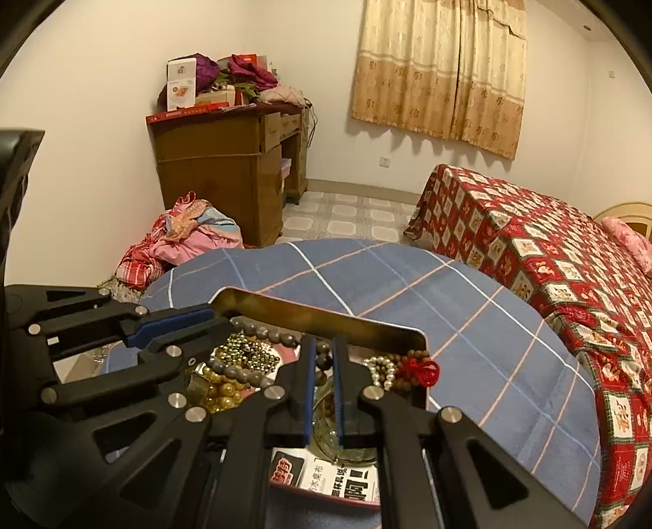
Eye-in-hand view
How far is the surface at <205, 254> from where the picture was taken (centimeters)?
37.7 cm from the camera.

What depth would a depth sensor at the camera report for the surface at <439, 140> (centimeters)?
The camera is 186.8 cm from the surface at <439, 140>.

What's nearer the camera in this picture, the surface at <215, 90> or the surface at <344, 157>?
the surface at <215, 90>

